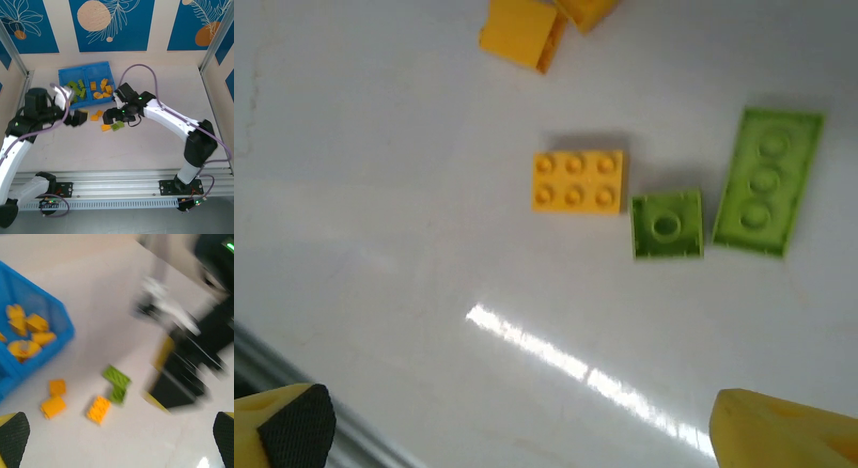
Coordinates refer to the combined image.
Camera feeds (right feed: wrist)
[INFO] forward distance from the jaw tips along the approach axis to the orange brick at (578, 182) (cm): 14.1
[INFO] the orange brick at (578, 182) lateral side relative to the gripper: right
